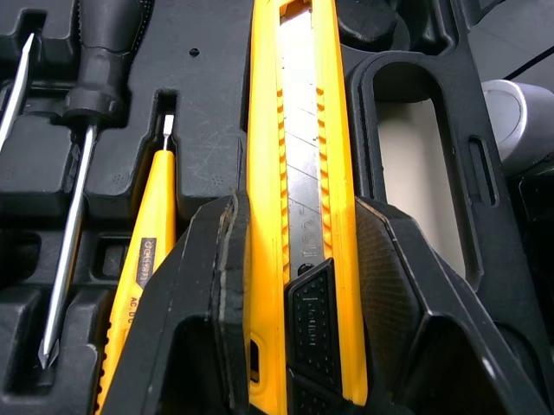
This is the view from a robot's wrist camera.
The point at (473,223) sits 4.4 inches from the camera.
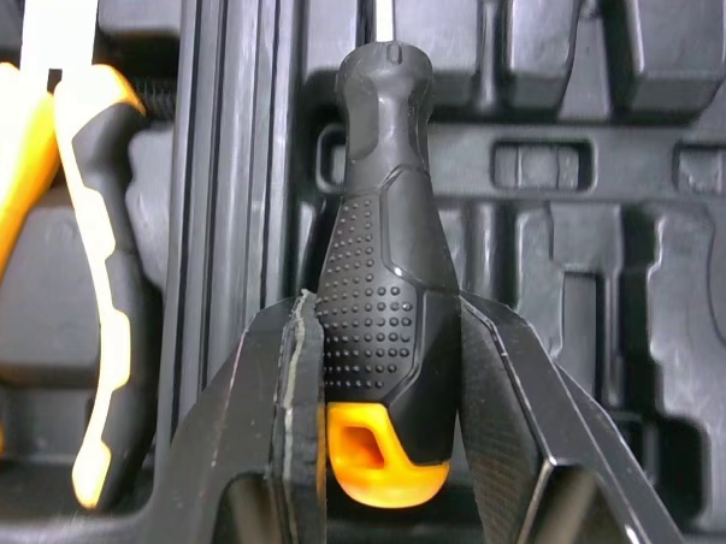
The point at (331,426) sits 3.2 inches from the camera.
